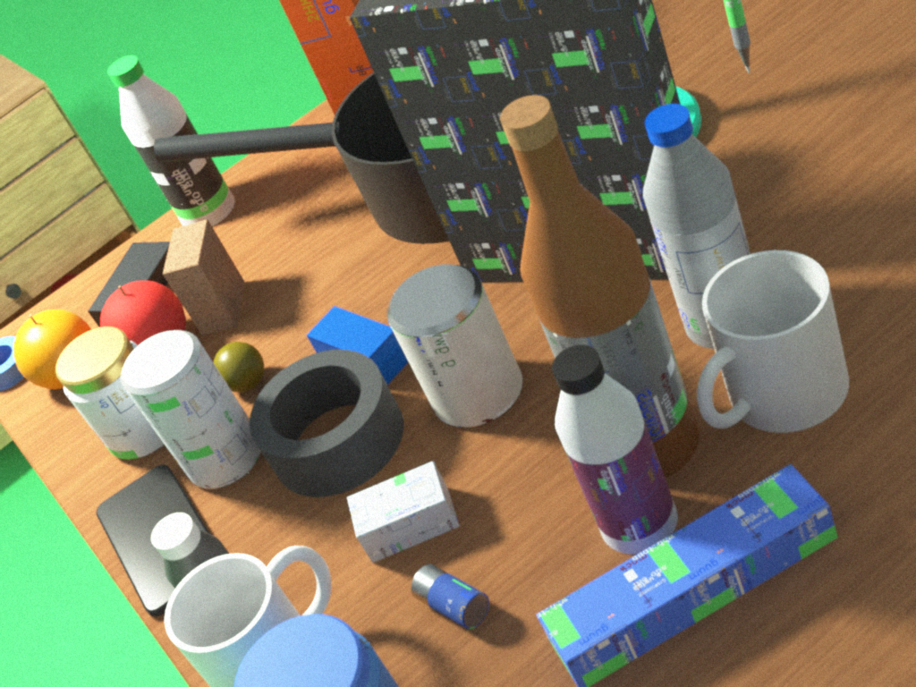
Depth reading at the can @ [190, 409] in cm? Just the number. 106.6
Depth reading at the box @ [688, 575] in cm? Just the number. 88.2
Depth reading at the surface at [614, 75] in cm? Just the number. 98.9
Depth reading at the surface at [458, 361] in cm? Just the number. 103.0
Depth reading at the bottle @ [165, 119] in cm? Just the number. 131.4
